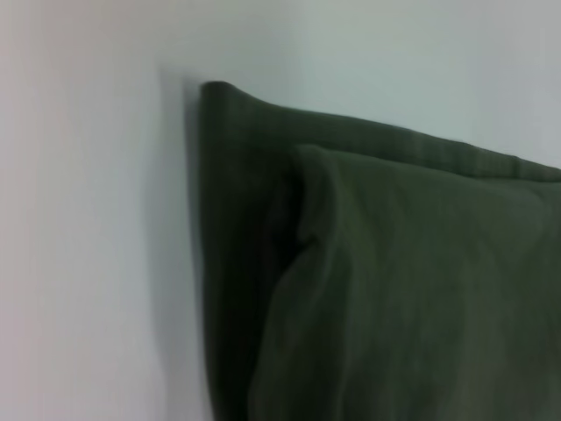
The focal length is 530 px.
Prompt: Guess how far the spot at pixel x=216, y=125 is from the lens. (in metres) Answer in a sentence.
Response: The photo places the spot at pixel x=216, y=125 at a depth of 0.189 m.

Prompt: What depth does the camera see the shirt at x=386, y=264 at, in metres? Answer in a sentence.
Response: Seen from the camera, the shirt at x=386, y=264 lies at a depth of 0.220 m.

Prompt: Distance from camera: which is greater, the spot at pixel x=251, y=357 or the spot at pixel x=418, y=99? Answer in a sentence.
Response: From the camera's viewpoint, the farther of the spot at pixel x=251, y=357 and the spot at pixel x=418, y=99 is the spot at pixel x=418, y=99.

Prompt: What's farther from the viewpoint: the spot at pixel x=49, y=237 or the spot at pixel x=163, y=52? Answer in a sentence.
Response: Comparing the spot at pixel x=49, y=237 with the spot at pixel x=163, y=52, the object at greater depth is the spot at pixel x=163, y=52.

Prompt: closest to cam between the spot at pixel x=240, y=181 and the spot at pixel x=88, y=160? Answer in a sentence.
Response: Between the spot at pixel x=240, y=181 and the spot at pixel x=88, y=160, the one that comes first in depth is the spot at pixel x=88, y=160.

